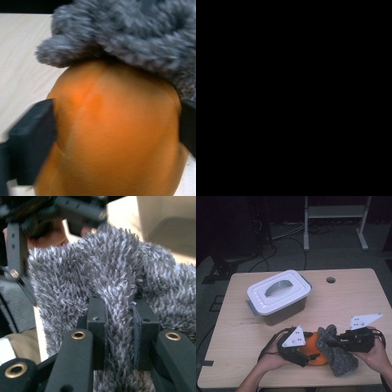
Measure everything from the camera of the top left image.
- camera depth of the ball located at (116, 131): 83 millimeters
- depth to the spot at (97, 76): 91 millimeters
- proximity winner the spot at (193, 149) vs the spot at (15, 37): The spot at (193, 149)
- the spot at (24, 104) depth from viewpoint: 272 millimeters
